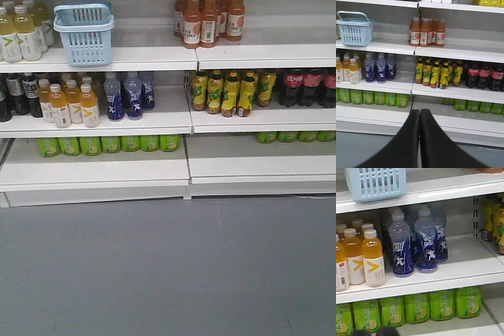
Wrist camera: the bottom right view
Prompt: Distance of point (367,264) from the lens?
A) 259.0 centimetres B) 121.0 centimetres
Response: B) 121.0 centimetres

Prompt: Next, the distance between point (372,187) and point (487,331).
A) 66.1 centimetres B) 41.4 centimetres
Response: A) 66.1 centimetres

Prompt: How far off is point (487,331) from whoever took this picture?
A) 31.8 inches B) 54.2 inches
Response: B) 54.2 inches

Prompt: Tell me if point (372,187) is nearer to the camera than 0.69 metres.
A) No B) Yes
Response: A) No

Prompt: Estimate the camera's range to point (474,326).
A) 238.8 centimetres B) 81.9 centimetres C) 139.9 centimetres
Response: C) 139.9 centimetres

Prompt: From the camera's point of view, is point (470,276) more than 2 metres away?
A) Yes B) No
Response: B) No

